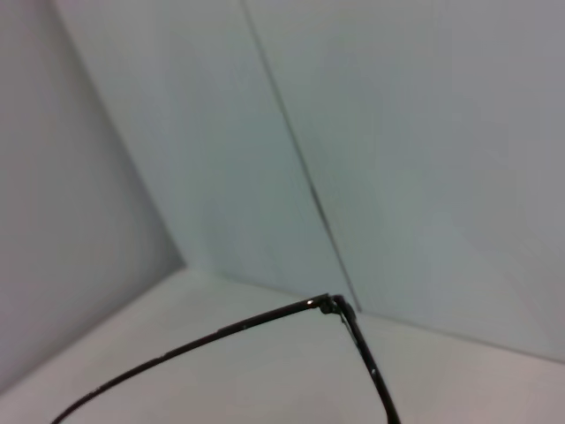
1. Given 1100 mm, is the surface at (26, 135) nearer the camera than that?
Yes
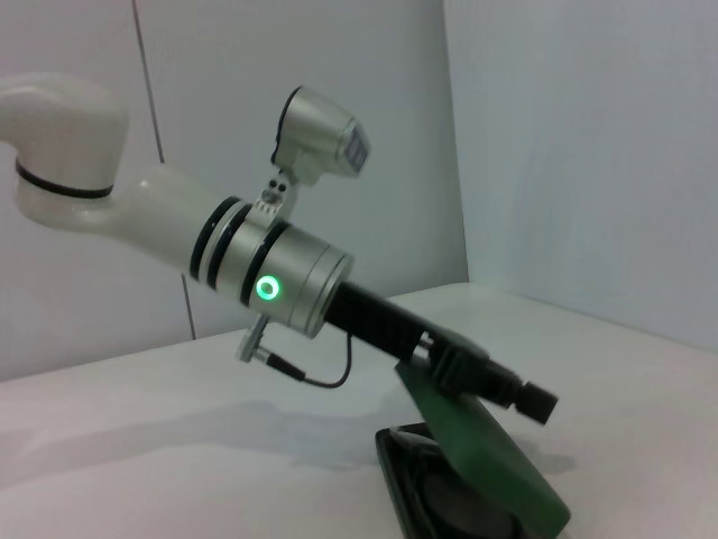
2. Given 1000 mm, is the surface at (614, 158) nearer the camera than that?
Yes
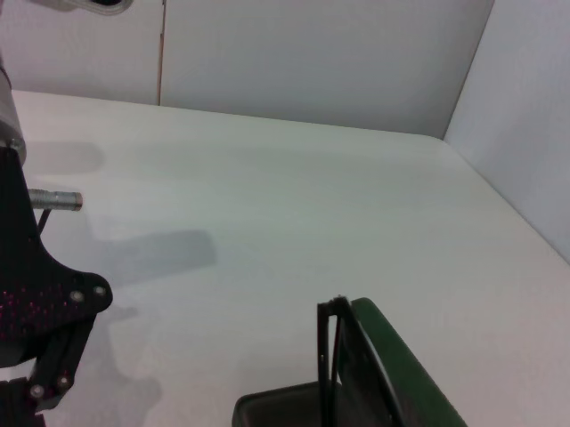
3. Given 400 mm, is the surface at (165, 50) nearer the camera than that?
No
